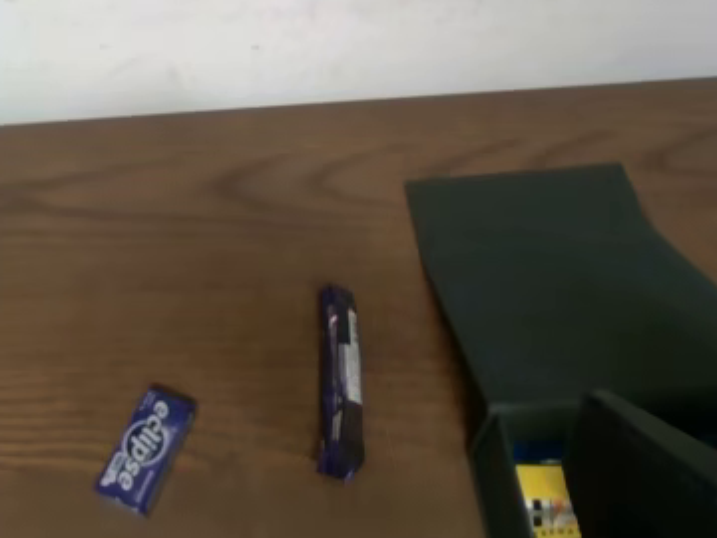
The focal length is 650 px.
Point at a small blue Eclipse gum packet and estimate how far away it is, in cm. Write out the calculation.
Position in the image: (136, 469)
Edge pixels: (119, 503), (174, 395)
Span in the image = √((174 − 119)² + (503 − 395)²) = 121 px
Actual span ≈ 7.7 cm
Distance = focal length × actual span ÷ span in the image = 650 × 7.7 ÷ 121 = 41.4 cm
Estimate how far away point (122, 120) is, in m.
0.667
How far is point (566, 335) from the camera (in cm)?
43.6
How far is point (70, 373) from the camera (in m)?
0.501
